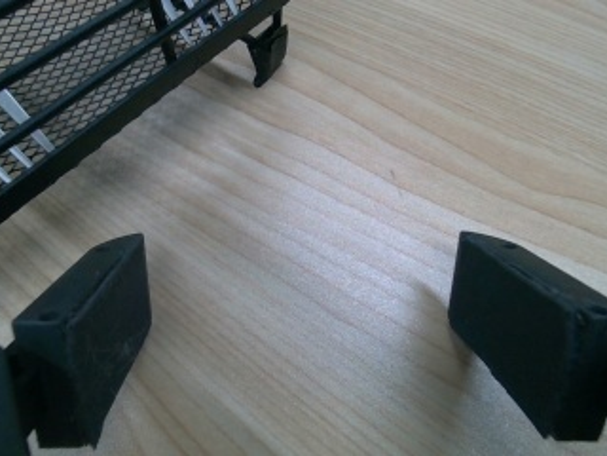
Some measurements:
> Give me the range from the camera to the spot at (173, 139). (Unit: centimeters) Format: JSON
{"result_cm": 16.1}
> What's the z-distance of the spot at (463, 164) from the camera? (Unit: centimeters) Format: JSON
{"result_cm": 16.1}
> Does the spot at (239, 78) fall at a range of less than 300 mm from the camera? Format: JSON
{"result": true}
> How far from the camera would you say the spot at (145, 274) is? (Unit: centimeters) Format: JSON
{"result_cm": 9.3}
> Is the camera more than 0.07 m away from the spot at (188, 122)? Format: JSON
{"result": true}
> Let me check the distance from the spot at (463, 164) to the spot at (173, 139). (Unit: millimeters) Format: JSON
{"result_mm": 113}
